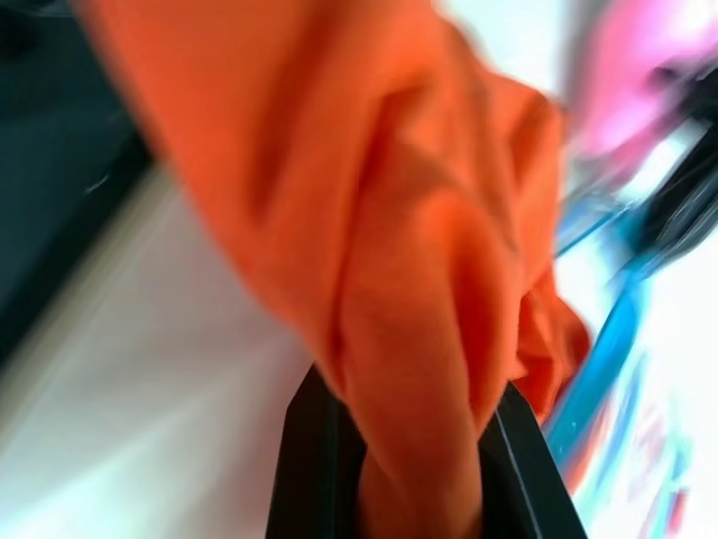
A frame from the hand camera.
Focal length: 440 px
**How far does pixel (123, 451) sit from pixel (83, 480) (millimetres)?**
10 mm

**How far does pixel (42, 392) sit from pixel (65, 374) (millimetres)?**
6 mm

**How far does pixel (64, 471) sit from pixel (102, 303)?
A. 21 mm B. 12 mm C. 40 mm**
C.

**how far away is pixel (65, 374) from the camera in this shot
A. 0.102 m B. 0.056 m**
A.

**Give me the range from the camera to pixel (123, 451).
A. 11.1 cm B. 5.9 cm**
A.

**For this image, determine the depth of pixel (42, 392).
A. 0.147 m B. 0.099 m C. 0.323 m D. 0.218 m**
B.

